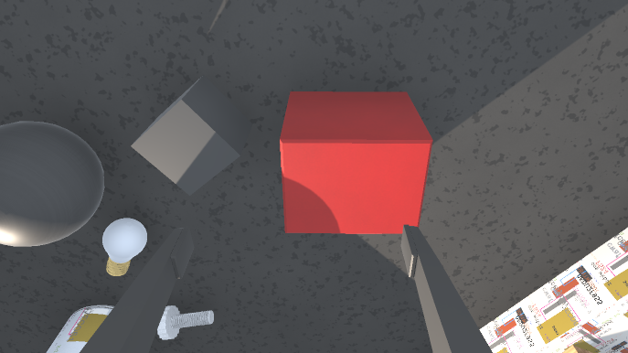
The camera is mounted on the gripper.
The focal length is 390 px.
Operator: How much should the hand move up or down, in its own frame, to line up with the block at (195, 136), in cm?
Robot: up: 1.2 cm
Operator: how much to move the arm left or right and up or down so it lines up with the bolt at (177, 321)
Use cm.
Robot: left: 9.8 cm, down: 15.3 cm
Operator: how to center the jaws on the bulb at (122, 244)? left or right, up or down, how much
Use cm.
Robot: left: 11.4 cm, down: 6.9 cm
